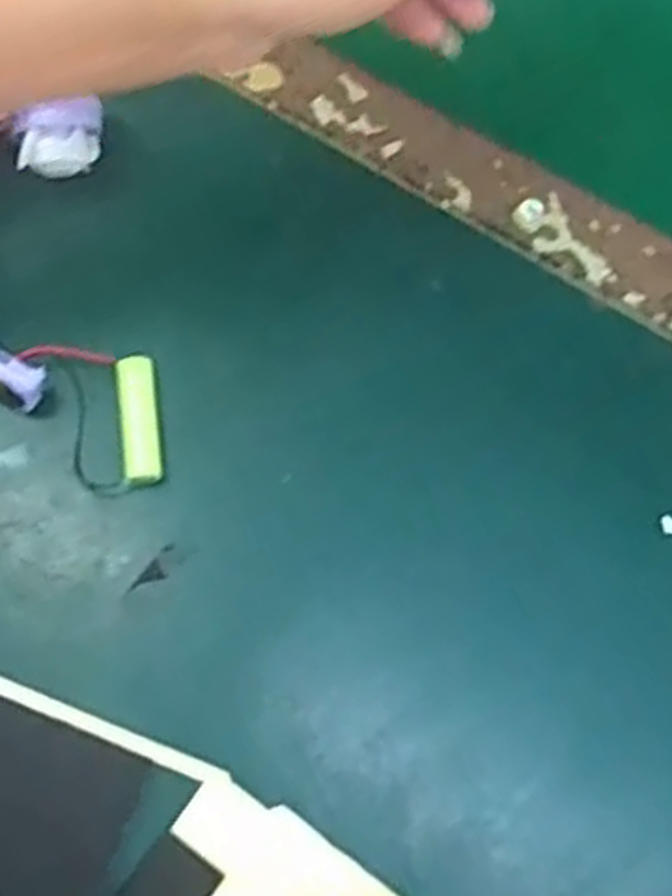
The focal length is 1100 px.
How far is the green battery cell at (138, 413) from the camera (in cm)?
44.2
